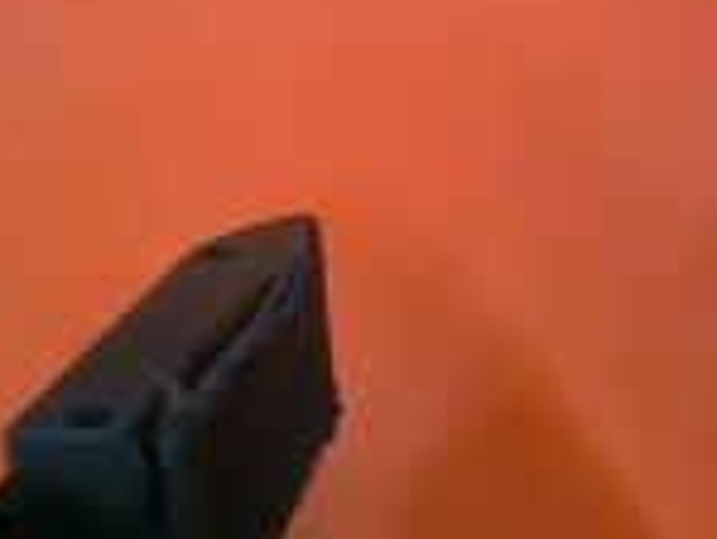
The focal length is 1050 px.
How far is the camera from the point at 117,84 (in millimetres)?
139

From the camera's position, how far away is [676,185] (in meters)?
0.121

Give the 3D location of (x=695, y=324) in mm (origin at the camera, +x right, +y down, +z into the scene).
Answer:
(38, 7, 115)

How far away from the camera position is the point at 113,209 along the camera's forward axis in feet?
0.415

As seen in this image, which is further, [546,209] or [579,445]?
[546,209]

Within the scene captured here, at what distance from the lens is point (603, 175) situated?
124 mm

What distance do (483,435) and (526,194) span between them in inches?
1.35

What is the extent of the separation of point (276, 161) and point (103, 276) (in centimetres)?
2.2

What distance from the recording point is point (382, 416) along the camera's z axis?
11.2cm

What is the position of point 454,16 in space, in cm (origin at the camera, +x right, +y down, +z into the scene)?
(1.2, -3.2, 13.2)

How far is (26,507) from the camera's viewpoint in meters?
0.068

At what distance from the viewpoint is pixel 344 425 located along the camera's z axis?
116mm

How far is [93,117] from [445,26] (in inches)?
1.74

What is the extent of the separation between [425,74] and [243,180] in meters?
0.026

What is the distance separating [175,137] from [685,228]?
6.0 centimetres

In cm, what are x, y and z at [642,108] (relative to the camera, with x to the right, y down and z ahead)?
(3.5, -2.0, 12.5)

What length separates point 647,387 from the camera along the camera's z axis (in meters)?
0.103

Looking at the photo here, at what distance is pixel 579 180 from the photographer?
0.125m
